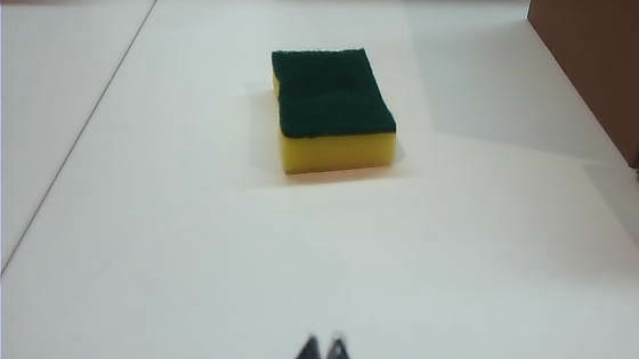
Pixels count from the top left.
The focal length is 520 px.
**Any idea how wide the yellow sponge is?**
Roughly 6.7 cm

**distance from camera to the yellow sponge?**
Roughly 32.1 cm

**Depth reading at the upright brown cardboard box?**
Roughly 33.1 cm

